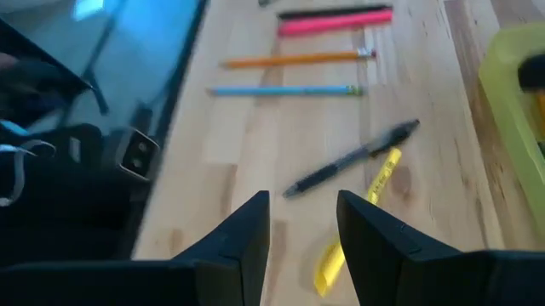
> Wiping the photo from its right edge toward its left edge, which gets reached sooner, the pink pen at (307, 25) or the dark pen at (398, 134)?
the dark pen
> If the dark pen at (398, 134) is towed to the right on screen, is it being pulled toward the pink pen at (307, 25)?
no
> Gripper yanks the orange pencil at (351, 55) sideways, camera view: which way does it go, right or left?
left
